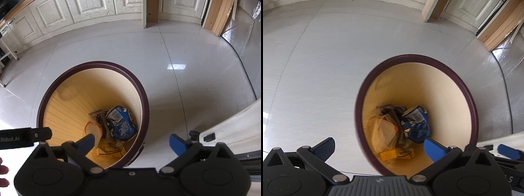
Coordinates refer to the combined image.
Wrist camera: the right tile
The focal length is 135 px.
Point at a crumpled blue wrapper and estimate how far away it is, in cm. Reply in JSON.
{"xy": [416, 123], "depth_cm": 36.8}
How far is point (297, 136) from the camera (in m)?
0.396
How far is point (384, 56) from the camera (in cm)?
54.5
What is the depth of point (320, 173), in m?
0.064
